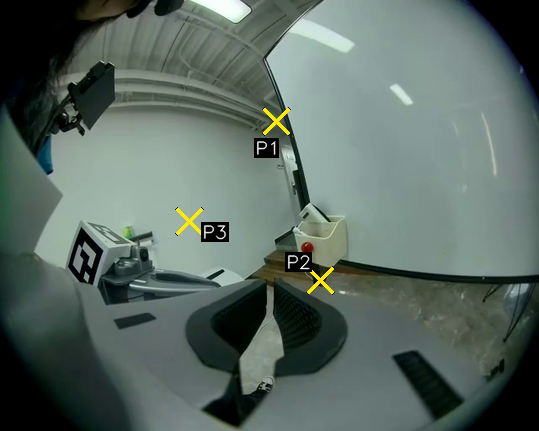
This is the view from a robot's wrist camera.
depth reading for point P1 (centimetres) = 216.4
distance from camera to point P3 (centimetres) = 126.0
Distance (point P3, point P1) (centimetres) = 234.7
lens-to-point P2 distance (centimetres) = 48.2
